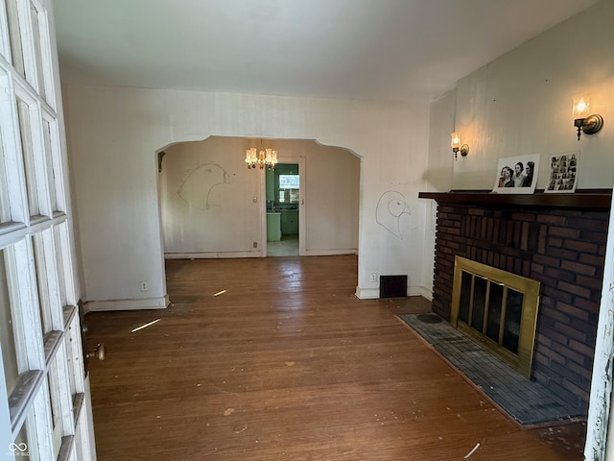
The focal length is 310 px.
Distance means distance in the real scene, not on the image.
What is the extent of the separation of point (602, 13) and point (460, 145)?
151 centimetres

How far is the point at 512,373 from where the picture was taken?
2.46m

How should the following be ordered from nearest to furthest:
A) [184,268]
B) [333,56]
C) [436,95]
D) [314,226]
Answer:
[333,56] → [436,95] → [184,268] → [314,226]

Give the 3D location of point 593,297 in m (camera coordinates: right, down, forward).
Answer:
(1.77, 0.41, 1.94)

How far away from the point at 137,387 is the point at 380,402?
69.1 inches

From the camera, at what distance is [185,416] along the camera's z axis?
2.02m

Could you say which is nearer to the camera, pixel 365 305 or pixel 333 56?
pixel 333 56

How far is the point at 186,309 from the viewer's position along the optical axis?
383 centimetres

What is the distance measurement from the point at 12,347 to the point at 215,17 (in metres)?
2.23

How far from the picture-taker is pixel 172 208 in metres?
6.49

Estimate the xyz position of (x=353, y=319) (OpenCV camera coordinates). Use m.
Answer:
(0.52, 1.00, 3.53)

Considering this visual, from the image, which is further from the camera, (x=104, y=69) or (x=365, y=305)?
(x=365, y=305)

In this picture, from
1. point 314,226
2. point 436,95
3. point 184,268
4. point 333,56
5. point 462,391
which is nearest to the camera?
point 462,391

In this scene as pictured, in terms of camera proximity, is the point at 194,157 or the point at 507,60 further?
the point at 194,157

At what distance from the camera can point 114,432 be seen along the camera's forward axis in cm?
188

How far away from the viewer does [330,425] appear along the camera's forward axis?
1928 mm

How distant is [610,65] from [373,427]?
8.72 feet

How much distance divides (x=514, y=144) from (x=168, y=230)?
6101 millimetres

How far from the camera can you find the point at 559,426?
191 centimetres

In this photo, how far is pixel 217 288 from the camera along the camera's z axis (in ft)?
15.2

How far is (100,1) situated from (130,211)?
227 cm

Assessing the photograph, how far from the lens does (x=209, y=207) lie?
6559 mm

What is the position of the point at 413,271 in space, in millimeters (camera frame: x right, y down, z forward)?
(1463, 563, 4328)
